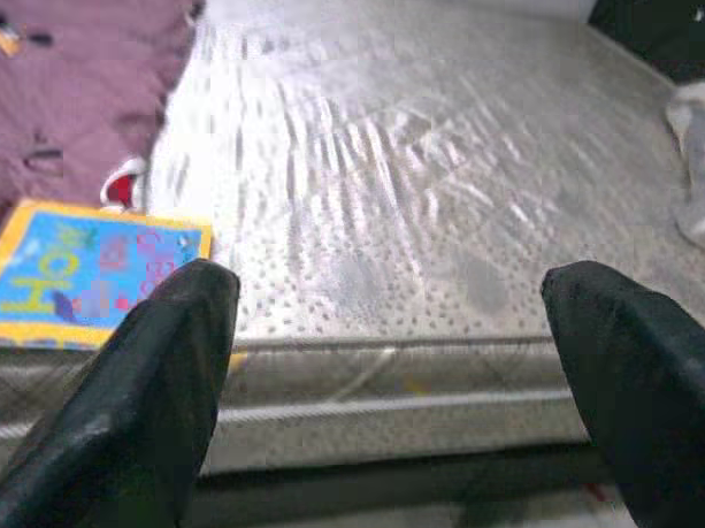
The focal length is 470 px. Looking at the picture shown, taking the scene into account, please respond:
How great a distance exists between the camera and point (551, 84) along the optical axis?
3.600 feet

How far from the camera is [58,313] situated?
0.40 meters

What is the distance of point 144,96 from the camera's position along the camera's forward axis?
660 millimetres

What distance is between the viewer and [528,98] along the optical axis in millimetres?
1001

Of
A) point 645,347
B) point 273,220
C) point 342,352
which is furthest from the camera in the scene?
point 273,220

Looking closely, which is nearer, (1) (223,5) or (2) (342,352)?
(2) (342,352)

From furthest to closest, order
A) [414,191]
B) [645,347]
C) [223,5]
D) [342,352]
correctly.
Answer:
1. [223,5]
2. [414,191]
3. [342,352]
4. [645,347]

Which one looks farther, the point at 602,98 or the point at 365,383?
the point at 602,98

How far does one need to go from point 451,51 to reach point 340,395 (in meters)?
0.96

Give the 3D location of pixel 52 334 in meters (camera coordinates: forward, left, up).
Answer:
(0.387, 0.246, -0.057)

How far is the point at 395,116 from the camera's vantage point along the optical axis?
0.82 m

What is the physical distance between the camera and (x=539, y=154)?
0.82 meters

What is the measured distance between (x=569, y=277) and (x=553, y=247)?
22.80 inches

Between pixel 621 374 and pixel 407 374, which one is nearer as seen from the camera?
pixel 621 374

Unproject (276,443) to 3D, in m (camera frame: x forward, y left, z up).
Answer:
(0.497, 0.080, -0.189)

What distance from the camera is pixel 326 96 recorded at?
82.6cm

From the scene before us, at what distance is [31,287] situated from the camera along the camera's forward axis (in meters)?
0.41

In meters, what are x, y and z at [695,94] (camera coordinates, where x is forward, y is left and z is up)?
(0.952, -0.704, 0.348)

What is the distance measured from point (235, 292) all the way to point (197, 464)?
3.4 centimetres

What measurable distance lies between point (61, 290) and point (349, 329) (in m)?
0.26

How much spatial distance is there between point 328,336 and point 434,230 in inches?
8.91

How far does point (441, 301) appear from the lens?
1.700ft

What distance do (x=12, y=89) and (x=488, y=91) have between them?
83.6 centimetres
